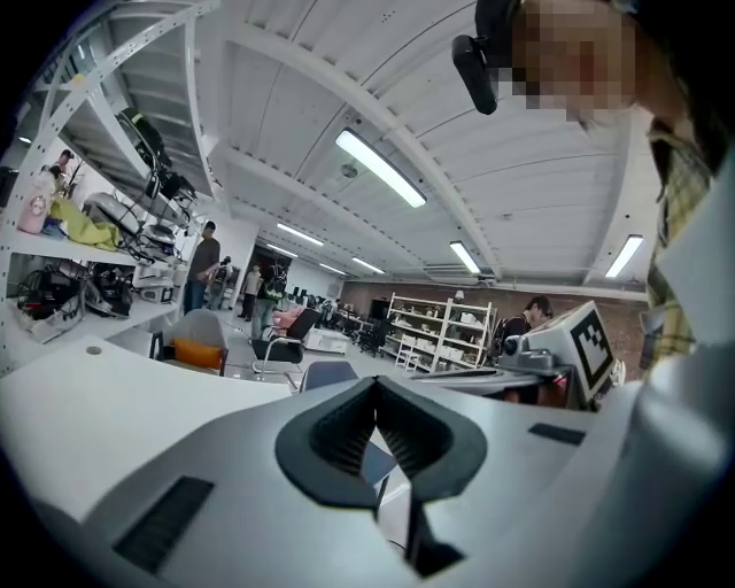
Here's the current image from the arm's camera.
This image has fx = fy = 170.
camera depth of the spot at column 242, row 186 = 114 in
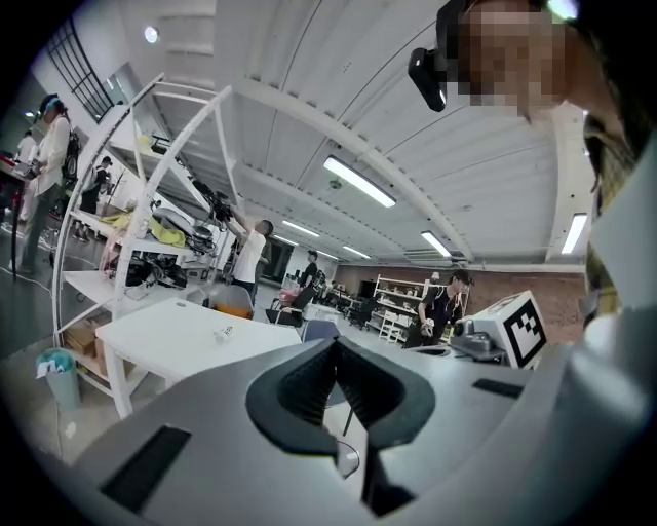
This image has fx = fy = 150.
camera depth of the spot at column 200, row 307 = 29 in
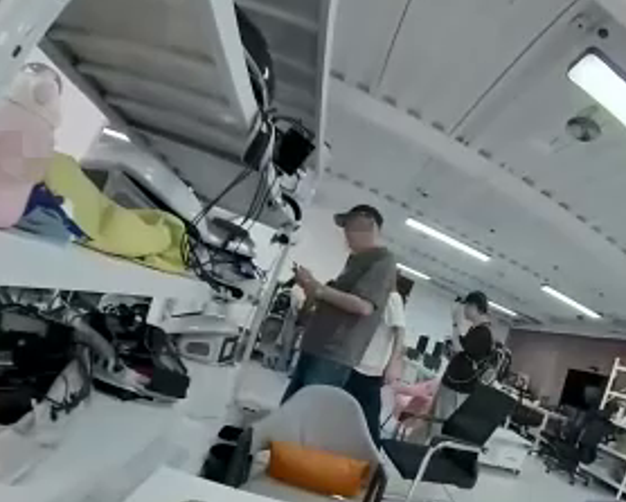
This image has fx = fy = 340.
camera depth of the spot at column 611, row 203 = 92 in
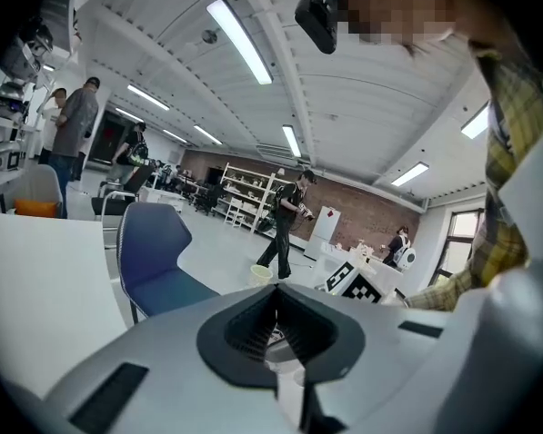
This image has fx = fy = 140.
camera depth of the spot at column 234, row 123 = 127 in
